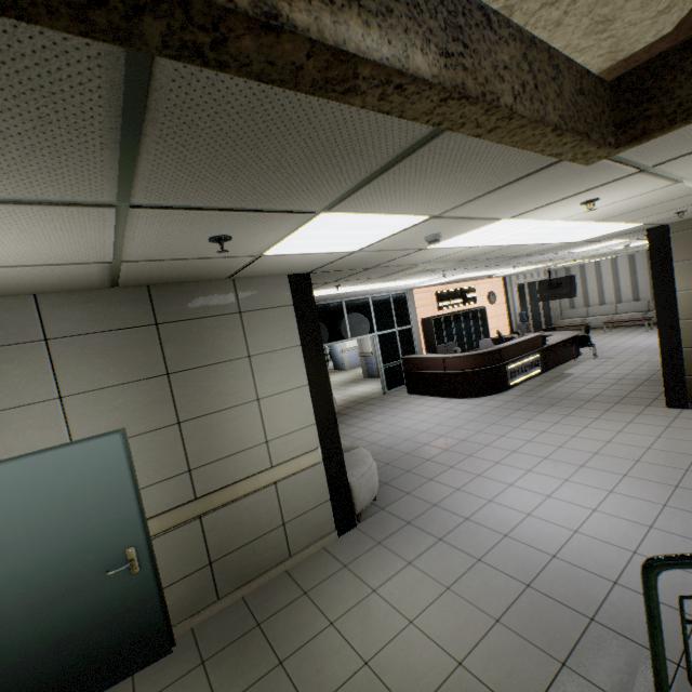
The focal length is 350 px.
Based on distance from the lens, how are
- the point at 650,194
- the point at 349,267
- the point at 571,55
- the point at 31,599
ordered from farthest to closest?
the point at 349,267 > the point at 650,194 > the point at 31,599 > the point at 571,55

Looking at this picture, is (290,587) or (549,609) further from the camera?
(290,587)

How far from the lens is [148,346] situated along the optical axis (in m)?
3.25

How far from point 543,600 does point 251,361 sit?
11.4ft

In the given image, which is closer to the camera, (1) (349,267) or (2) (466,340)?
(1) (349,267)

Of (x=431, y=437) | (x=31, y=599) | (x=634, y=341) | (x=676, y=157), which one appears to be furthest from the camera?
(x=634, y=341)

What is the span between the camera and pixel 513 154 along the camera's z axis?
5.49 ft

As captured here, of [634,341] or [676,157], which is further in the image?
[634,341]

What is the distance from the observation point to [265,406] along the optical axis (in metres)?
3.87

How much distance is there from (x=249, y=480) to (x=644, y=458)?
17.5 ft

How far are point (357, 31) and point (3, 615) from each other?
4.08 m

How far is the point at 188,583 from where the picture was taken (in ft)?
11.0

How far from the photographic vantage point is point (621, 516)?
379 centimetres

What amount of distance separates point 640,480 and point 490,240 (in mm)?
3570

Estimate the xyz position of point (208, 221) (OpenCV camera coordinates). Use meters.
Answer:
(-0.73, -0.66, 1.84)

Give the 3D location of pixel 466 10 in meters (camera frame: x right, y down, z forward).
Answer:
(0.34, -0.95, 0.98)

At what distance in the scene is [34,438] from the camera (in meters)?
2.77

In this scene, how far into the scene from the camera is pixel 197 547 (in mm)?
3416

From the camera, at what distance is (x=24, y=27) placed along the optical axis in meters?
0.65

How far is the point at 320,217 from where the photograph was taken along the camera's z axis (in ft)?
6.98

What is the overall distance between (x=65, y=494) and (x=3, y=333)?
1.35 m

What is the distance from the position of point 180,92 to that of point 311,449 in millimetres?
3803

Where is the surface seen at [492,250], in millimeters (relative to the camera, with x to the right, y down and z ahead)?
(2228, -1455, 5262)
